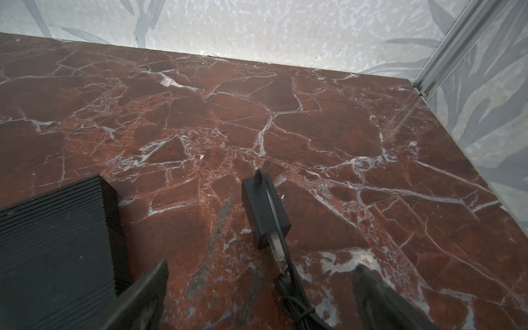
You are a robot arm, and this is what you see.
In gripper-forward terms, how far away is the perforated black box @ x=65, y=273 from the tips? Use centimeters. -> 1.8
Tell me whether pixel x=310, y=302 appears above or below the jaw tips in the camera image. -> below
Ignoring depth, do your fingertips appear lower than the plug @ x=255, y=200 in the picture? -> yes
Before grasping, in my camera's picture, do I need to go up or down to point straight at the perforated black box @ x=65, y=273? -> down
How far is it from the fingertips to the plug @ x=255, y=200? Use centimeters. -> 6.2
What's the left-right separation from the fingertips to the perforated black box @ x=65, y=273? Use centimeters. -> 12.3 to the left
